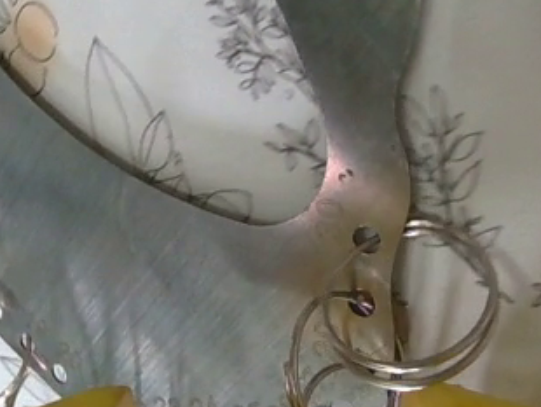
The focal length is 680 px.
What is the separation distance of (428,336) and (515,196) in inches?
0.98

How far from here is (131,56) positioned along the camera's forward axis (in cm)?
11.1

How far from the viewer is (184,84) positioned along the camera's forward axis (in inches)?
4.22

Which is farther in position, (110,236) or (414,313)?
(110,236)

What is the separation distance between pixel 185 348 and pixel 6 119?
55 mm

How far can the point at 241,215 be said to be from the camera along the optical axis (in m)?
0.109

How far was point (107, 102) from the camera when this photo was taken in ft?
0.380

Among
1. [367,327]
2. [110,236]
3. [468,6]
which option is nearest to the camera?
[468,6]

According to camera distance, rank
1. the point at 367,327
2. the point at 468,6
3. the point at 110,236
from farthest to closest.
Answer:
the point at 110,236 > the point at 367,327 > the point at 468,6

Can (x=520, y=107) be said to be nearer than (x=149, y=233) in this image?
Yes

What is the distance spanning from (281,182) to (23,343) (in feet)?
0.249

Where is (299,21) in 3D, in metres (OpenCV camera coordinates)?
(0.004, -0.026, 0.095)

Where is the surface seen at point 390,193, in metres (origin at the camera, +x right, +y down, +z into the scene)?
(0.017, -0.002, 0.096)

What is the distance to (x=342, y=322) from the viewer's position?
10.6 centimetres

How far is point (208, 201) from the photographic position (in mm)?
112

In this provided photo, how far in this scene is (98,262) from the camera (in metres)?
0.128

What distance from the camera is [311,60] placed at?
0.096 meters

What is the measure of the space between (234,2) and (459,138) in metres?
0.038

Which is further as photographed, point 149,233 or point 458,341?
point 149,233

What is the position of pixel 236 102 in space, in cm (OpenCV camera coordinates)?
(-0.5, -1.6, 10.4)

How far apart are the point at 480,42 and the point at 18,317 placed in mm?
109

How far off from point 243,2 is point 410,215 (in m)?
0.039

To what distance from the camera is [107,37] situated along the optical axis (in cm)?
11.2
